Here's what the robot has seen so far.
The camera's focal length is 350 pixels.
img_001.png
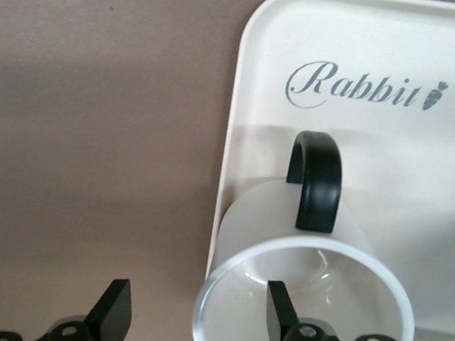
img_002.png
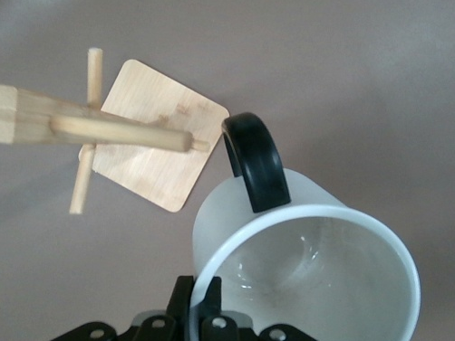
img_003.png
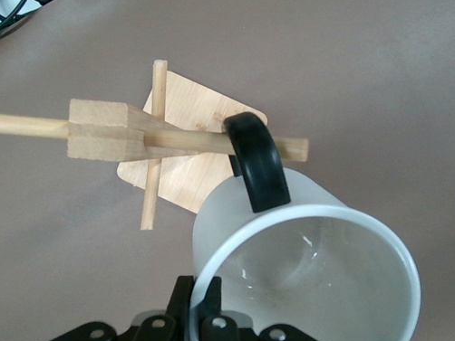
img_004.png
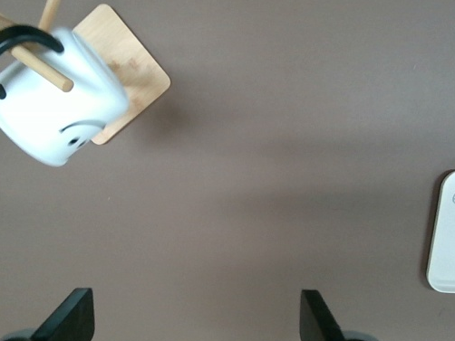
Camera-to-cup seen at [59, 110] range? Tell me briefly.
28.1cm.
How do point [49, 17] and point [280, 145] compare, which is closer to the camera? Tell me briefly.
It looks like point [49, 17] is nearer.
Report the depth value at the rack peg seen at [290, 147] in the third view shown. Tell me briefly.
About 22.5cm from the camera.
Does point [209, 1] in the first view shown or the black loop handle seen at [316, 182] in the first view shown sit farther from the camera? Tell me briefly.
point [209, 1] in the first view shown
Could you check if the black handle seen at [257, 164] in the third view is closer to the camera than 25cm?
yes
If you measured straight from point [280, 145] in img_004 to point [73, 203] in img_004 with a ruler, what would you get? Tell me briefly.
About 35.9cm apart.
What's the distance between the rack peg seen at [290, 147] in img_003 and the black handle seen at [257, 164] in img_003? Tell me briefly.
About 9.3cm.
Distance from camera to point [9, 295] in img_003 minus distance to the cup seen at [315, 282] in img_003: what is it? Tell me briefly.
Something like 28.2cm.
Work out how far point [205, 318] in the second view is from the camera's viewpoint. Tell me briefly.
It's roughly 12.2cm from the lens.
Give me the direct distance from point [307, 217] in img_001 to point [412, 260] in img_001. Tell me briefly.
Roughly 12.7cm in a straight line.
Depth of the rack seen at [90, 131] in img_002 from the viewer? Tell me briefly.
Maybe 19.6cm.
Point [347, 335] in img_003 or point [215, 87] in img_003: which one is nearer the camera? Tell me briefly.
Point [347, 335] in img_003, I think.
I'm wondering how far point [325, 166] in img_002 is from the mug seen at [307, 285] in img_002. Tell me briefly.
Straight line: 29.4cm.
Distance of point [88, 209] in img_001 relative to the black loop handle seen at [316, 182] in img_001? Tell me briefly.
I get 16.9cm.
